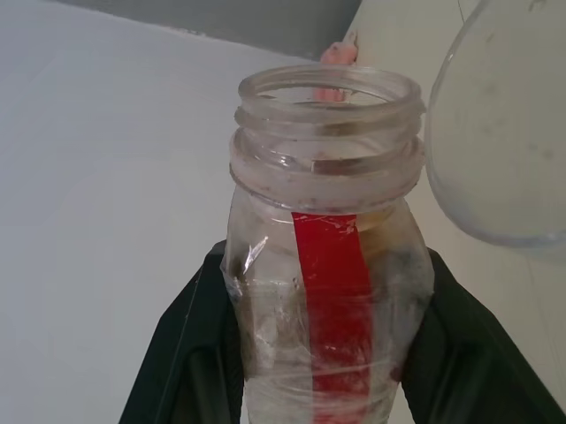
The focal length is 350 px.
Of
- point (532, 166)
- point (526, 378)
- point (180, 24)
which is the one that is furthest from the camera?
point (180, 24)

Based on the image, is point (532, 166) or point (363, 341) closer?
point (363, 341)

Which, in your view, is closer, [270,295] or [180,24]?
[270,295]

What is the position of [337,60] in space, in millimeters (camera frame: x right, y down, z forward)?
(102, -291, 656)

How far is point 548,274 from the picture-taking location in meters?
0.230

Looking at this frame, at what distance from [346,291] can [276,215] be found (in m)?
0.019

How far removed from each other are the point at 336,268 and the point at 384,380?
2.8cm

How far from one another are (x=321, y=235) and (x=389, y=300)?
1.7 cm

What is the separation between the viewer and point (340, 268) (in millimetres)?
64

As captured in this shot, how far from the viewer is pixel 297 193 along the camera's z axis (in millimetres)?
65

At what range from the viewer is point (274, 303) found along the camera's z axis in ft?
0.211

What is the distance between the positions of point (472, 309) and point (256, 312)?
0.132 ft

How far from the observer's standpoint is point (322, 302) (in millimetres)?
63

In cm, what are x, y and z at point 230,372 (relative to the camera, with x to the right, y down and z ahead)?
(-1.0, 3.0, 6.7)

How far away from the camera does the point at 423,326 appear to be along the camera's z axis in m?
0.068

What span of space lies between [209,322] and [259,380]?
0.020 metres

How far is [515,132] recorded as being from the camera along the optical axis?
0.271 metres

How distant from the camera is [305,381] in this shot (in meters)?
0.070

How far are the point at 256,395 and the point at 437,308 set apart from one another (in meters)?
0.043

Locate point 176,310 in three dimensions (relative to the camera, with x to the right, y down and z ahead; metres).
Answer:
(-0.020, 0.018, 0.067)

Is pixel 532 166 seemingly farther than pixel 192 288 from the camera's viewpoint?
Yes

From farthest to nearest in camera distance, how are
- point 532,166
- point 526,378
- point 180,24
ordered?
point 180,24 → point 532,166 → point 526,378

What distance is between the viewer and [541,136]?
0.247m
